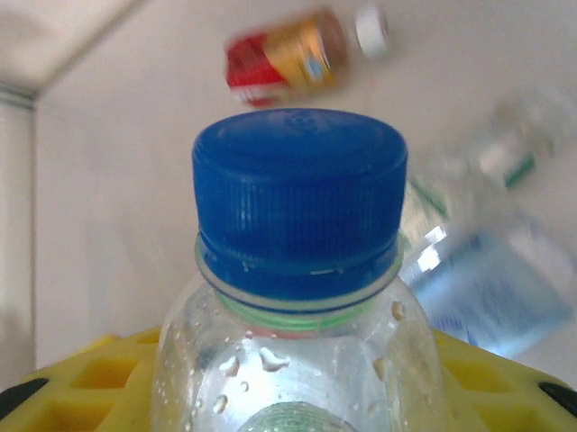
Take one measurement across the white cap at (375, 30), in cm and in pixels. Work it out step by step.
Actual span ≈ 2.1 cm
Opposite edges: (357, 35), (386, 28)
Apparent span = sqrt((386 - 357)^2 + (35 - 28)^2) = 30 px
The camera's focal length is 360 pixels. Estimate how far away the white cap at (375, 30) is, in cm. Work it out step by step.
Distance = focal length * actual span / apparent span = 360 * 2.1 / 30 = 25.2 cm
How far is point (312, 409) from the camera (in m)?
0.064
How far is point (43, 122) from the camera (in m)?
0.634
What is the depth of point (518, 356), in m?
0.215
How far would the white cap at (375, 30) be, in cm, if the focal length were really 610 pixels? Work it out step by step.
Distance = focal length * actual span / apparent span = 610 * 2.1 / 30 = 42.7 cm
